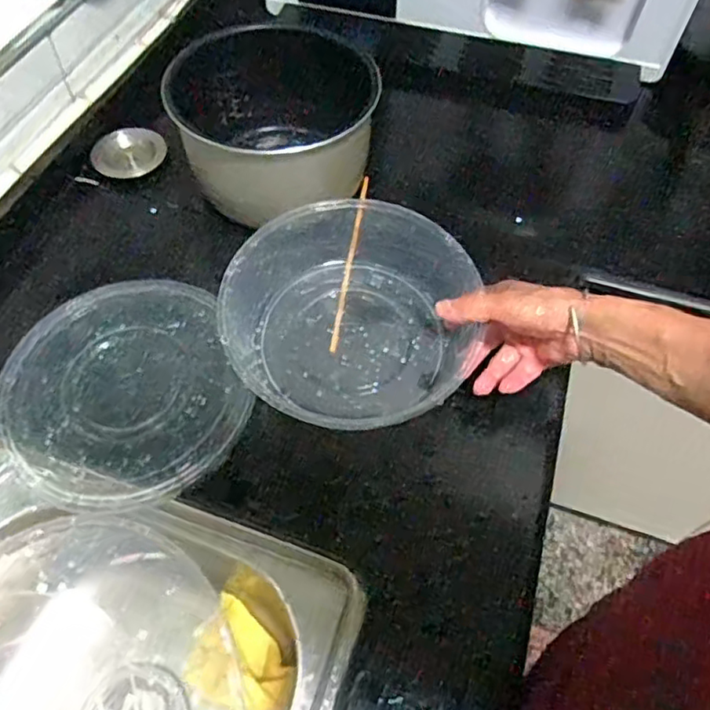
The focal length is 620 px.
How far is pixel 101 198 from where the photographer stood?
2.258ft

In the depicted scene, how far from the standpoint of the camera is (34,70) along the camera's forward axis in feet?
2.093

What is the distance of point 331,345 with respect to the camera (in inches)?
23.57

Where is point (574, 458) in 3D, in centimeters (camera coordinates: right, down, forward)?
(36.6, 17.0, 104.2)

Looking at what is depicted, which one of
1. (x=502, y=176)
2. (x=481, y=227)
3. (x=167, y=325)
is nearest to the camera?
(x=167, y=325)

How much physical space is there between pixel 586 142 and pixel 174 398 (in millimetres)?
703

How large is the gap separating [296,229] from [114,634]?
0.447 m

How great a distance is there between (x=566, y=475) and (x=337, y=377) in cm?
66.9

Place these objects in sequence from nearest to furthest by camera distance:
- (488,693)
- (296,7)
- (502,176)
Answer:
(488,693)
(296,7)
(502,176)

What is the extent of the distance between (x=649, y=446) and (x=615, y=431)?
0.179 ft

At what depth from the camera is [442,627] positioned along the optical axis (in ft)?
1.676

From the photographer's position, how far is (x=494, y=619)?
520 millimetres

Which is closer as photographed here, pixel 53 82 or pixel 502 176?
pixel 53 82

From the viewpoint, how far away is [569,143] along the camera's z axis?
35.59 inches

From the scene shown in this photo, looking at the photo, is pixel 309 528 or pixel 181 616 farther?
pixel 181 616

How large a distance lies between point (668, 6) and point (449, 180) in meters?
0.387

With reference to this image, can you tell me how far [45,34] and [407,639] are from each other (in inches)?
26.81

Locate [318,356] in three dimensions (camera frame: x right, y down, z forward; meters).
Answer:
(-0.035, 0.001, 0.594)

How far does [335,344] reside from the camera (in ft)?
1.967

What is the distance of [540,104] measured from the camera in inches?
33.57

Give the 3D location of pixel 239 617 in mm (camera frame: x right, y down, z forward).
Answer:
(-118, 268, 661)

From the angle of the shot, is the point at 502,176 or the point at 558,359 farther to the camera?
the point at 502,176

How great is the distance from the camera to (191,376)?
58.2 centimetres
